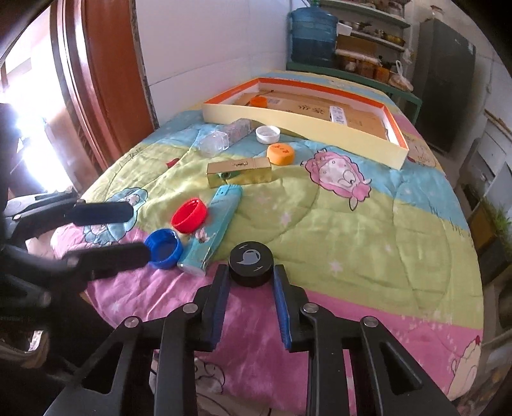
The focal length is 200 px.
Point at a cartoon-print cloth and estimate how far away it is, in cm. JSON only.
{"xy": [372, 239], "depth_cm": 14.0}
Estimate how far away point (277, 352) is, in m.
0.093
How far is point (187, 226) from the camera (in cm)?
14.0
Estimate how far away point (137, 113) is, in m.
0.253
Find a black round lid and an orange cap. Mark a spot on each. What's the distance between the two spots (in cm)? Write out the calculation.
Black round lid: pixel (251, 260), depth ≈ 12.1 cm
Orange cap: pixel (281, 153), depth ≈ 19.6 cm
Difference in the image plane ≈ 9.9 cm
Depth difference = 19.6 - 12.1 = 7.5 cm
Total distance = sqrt(difference in the image plane^2 + depth difference^2) = sqrt(9.9^2 + 7.5^2) = 12.4 cm
